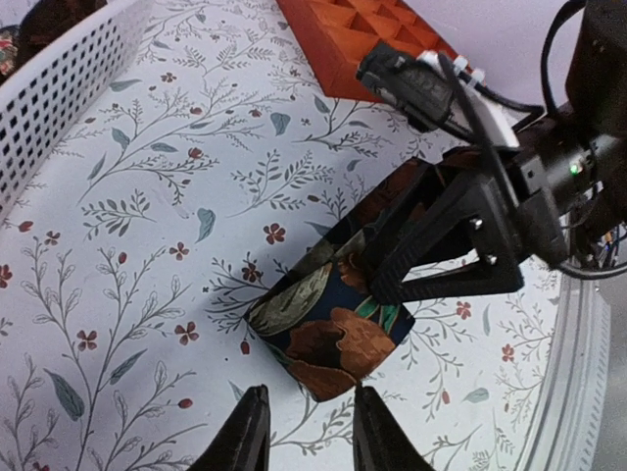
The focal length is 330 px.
How far away from the viewer does the spot at (238, 174) sit? Roughly is fine.
=> 255 millimetres
How far away from the viewer does the spot at (343, 95) sit? Roughly is fine.
=> 352 millimetres
How far away from the viewer does the spot at (317, 230) sit? Roughly is fine.
=> 252 millimetres
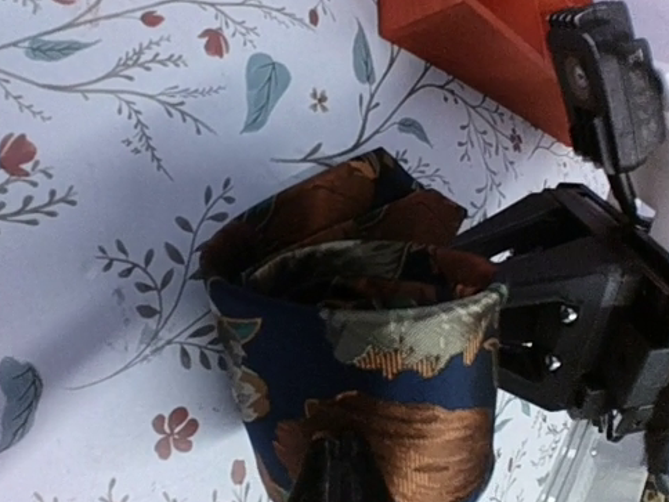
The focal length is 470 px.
How far away from the viewer does the spot at (270, 364) sit? Roughly is fine.
=> 100 millimetres
How far away from the viewer does the spot at (440, 237) sit? Roughly is fine.
=> 188 millimetres
How far away from the viewer does the spot at (270, 43) sit? Roughly is fine.
=> 165 millimetres
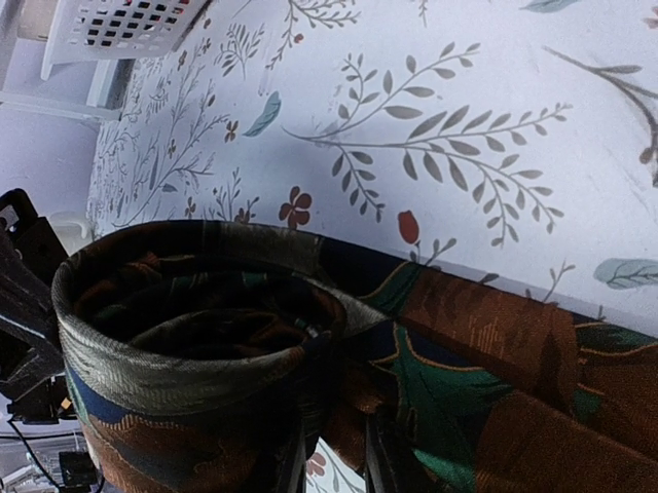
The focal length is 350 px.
How far away from the viewer does the spot at (514, 347) sit? Roughly is fine.
=> 71 millimetres
How far away from the viewer does the spot at (405, 183) sit? Roughly is fine.
=> 97 millimetres
How far away from the viewer does the spot at (546, 57) sit? Roughly is fine.
=> 69 millimetres
